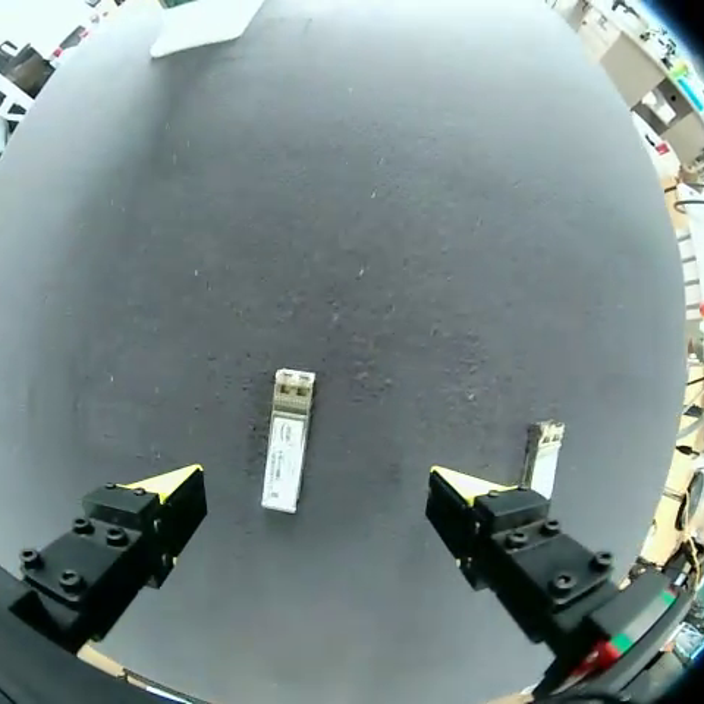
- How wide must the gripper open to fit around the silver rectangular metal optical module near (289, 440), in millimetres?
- 13 mm
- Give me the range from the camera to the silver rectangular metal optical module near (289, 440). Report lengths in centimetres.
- 10.9 cm
